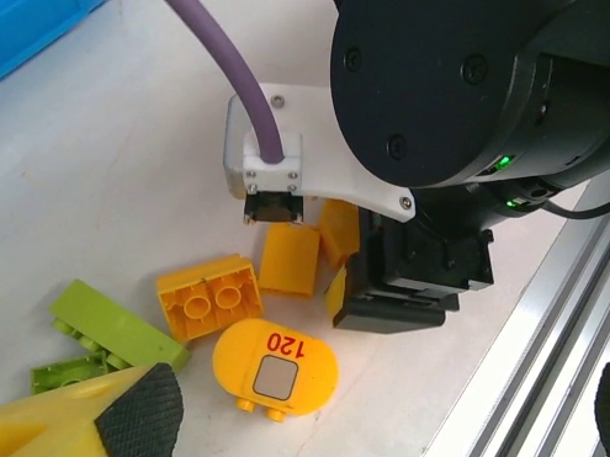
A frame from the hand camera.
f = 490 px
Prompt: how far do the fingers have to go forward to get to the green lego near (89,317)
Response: 11.4 cm

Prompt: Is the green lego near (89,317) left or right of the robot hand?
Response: left

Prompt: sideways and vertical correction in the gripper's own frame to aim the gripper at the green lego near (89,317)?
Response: left: 14.1 cm / down: 7.4 cm

